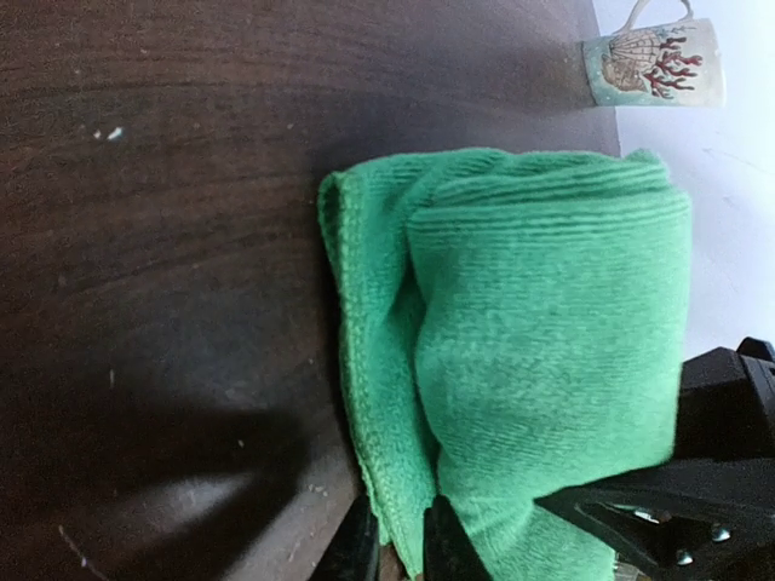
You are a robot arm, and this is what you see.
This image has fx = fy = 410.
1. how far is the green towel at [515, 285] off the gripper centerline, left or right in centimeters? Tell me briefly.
Maybe 2.4 cm right.
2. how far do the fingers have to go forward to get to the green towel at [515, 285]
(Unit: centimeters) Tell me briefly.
Estimated 1.7 cm.
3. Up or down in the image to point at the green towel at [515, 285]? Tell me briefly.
Go up.
